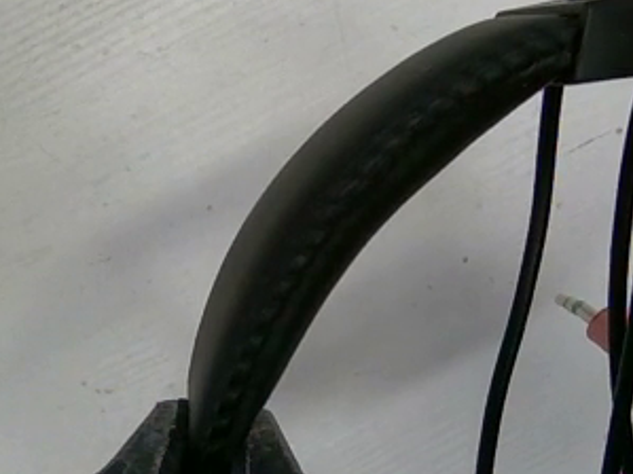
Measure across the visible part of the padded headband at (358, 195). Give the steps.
Actual size ≈ 7.1 cm
Endpoints: (188, 391), (515, 16)
Apparent size = √((515 − 188)² + (391 − 16)²) = 498 px
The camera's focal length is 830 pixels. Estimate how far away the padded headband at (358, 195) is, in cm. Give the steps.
Distance = focal length × actual size / apparent size = 830 × 7.1 / 498 = 11.8 cm
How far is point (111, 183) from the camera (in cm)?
27.8
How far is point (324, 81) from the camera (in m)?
0.282
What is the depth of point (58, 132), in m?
0.271
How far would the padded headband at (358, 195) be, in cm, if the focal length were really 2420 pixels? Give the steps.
Distance = focal length × actual size / apparent size = 2420 × 7.1 / 498 = 34.5 cm
